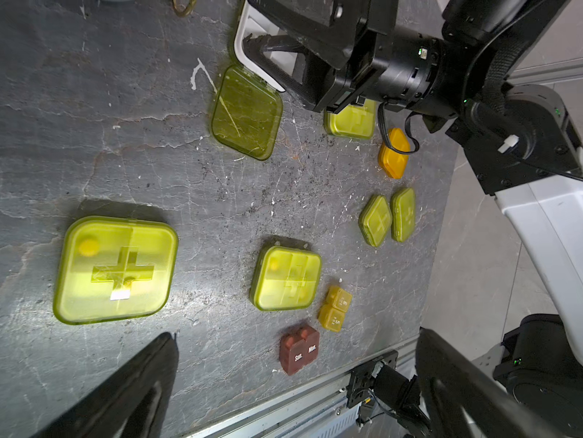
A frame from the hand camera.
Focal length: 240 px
### What's the camera depth reading for pixel (537,34)? [inches] Answer in a sentence.
The camera sees pixel (537,34) at a depth of 6.5 inches.

### How far does the camera sit from pixel (232,31)? [inches] Answer in a sentence.
From the viewpoint of this photo, pixel (232,31) is 8.7 inches away.

### What's the range from the camera to pixel (264,199)? [inches] Answer in a sentence.
From where the picture was taken, pixel (264,199) is about 10.9 inches away.

### Distance of pixel (264,199) relative to pixel (313,309)? [inches] Answer in a sentence.
The distance from pixel (313,309) to pixel (264,199) is 7.4 inches.

### Please report the distance between the lens and pixel (88,193). [inches] Answer in a sentence.
The scene depth at pixel (88,193) is 6.9 inches.

### Find the distance between pixel (313,309) and the camera. [inches] Answer in a sentence.
From the viewpoint of this photo, pixel (313,309) is 14.7 inches away.

### What's the depth to pixel (556,156)? [inches] Answer in a sentence.
The distance between the lens and pixel (556,156) is 7.0 inches.

### dist pixel (537,34) to pixel (556,156)? [inches] Answer in a sentence.
The 3D distance between pixel (537,34) and pixel (556,156) comes to 3.3 inches.

